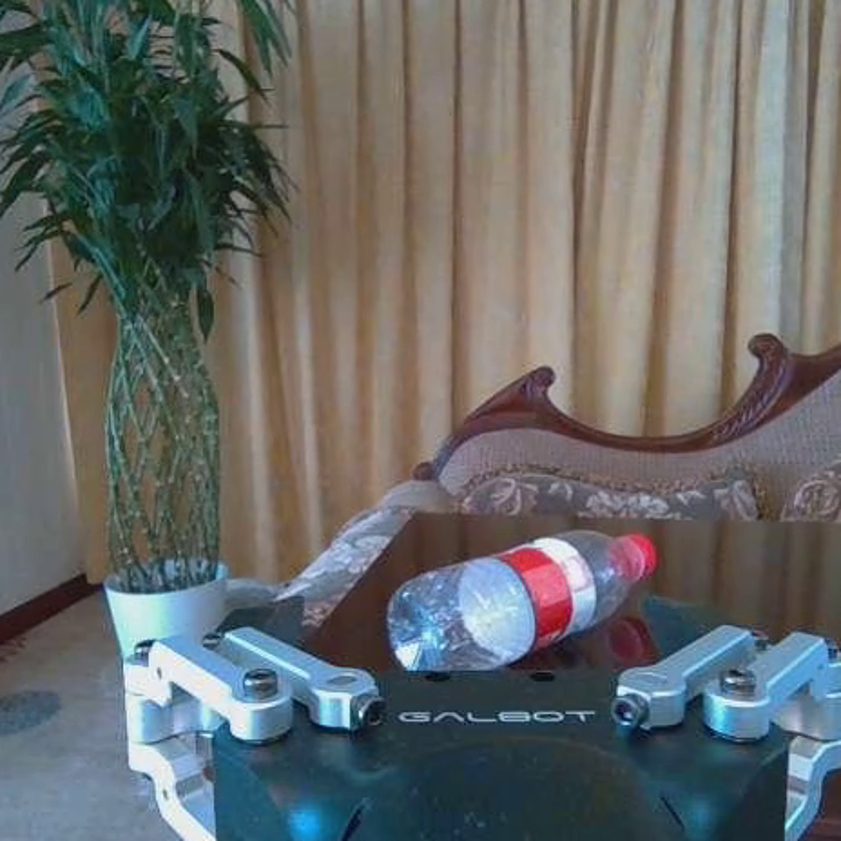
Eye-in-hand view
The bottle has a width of 6 centimetres.
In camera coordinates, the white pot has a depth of 191 centimetres.
